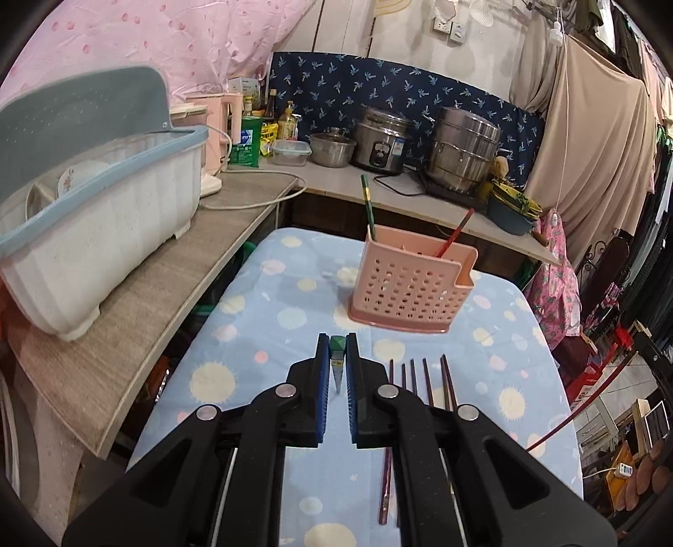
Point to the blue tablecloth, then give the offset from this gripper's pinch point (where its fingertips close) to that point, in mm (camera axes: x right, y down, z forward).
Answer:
[286,320], offset (-79, 39, 261)

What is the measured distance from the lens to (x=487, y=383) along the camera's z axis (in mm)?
343

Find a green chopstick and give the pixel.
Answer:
(337, 365)

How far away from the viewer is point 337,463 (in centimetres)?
23.6

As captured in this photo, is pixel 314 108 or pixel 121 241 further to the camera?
pixel 314 108

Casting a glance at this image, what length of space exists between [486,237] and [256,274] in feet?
2.361

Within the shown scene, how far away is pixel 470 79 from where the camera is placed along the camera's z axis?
941mm

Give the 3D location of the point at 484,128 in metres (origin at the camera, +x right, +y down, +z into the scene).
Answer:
(0.541, -0.529, 0.728)

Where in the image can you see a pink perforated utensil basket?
[410,284]

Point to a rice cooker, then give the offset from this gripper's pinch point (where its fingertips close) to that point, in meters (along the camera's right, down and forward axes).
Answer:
[380, 141], offset (0.171, -0.547, 0.780)

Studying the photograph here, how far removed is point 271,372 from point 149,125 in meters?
0.511

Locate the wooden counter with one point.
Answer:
(168, 269)

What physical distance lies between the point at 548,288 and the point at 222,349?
120.0cm

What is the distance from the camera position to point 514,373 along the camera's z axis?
1.186 ft

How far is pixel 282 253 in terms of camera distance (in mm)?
524

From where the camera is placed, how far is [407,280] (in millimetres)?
358

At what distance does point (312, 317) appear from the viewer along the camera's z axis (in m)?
0.406

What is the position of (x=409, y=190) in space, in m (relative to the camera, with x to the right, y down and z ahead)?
(0.275, -0.310, 0.920)

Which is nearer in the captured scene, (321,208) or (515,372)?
(515,372)

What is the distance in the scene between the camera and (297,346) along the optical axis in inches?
14.13

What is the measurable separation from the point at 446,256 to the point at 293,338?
0.275 m

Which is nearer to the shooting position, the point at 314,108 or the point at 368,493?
the point at 368,493
